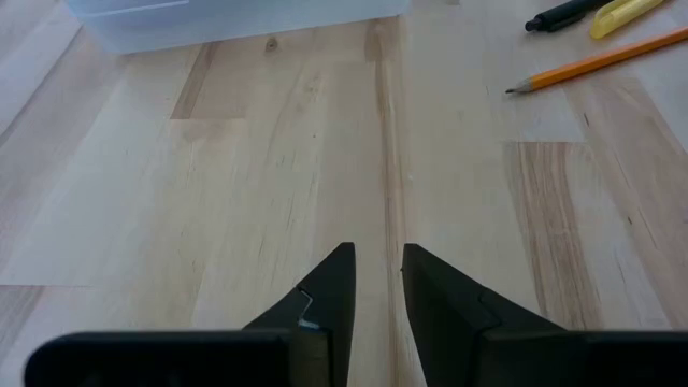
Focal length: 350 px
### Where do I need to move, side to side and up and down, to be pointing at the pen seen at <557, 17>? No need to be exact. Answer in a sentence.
Move 125 mm right and 88 mm up.

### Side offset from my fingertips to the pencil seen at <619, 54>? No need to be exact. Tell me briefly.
Probably 152 mm right.

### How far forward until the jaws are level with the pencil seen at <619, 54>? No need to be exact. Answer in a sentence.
That'd be 126 mm.

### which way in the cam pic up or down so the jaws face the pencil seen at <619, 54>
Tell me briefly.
Up, in the image.

